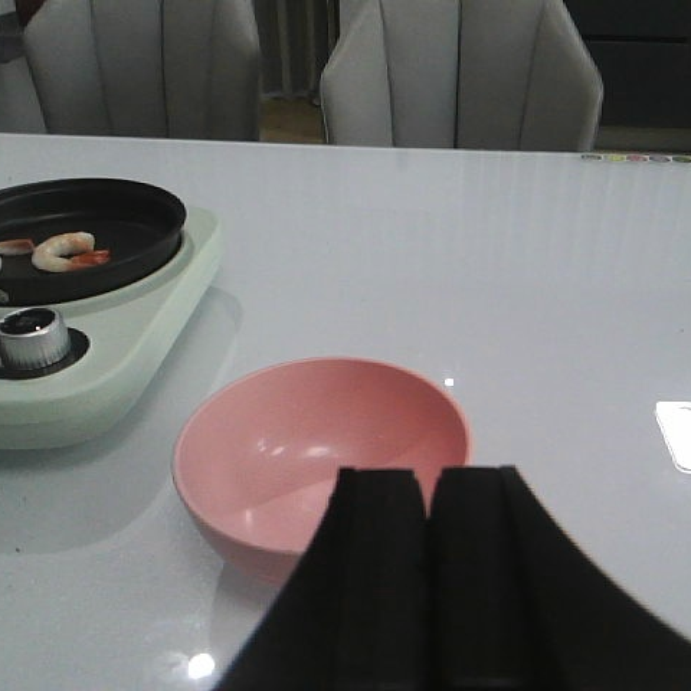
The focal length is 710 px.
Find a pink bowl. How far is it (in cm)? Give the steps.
Position in the image: (264, 446)
Edge pixels: (193, 516), (437, 386)
Apparent span = √((437 − 193)² + (516 − 386)²) = 276 px
Real span ≈ 13.3 cm
Depth = focal length × real span / apparent span = 710 × 13.3 / 276 = 34.2 cm
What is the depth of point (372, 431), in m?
0.368
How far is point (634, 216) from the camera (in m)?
0.731
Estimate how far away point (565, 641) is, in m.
0.069
